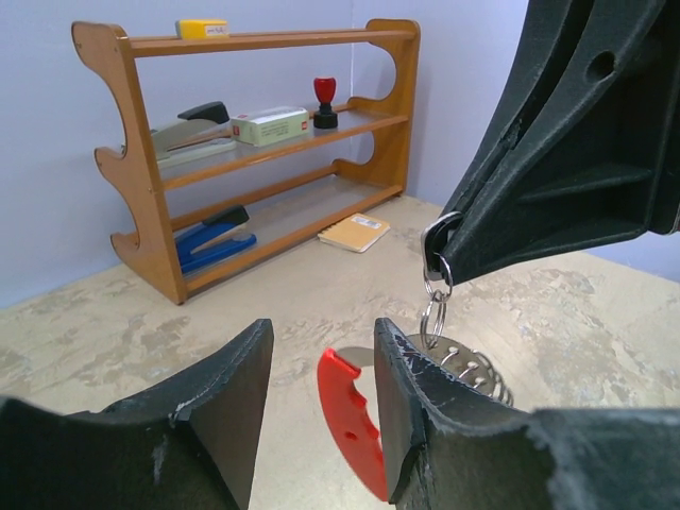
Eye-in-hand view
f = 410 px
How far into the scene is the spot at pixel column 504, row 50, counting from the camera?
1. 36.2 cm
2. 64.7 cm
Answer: 2
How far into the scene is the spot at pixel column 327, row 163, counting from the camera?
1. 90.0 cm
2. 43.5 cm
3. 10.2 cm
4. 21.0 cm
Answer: 1
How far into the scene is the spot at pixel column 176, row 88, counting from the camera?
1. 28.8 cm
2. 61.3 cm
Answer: 2
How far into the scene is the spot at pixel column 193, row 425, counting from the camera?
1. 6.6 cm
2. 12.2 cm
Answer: 1
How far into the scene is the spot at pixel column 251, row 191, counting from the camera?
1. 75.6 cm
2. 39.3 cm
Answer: 1
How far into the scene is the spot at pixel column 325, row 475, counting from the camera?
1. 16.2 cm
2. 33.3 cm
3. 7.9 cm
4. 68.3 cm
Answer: 2
